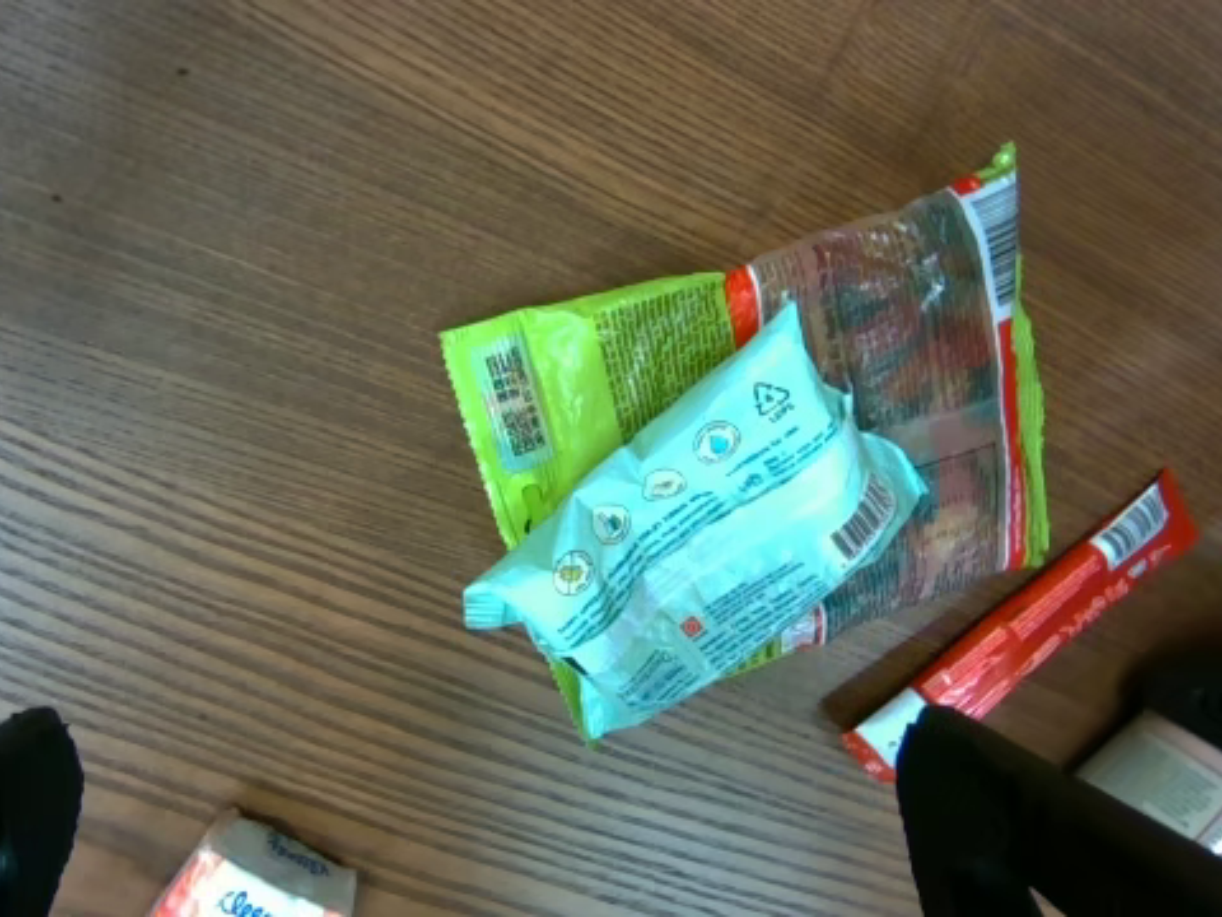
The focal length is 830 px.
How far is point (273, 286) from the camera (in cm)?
22.7
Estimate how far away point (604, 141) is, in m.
0.232
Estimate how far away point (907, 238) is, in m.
0.233
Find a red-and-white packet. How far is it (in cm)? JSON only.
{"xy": [1149, 533], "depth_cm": 29.5}
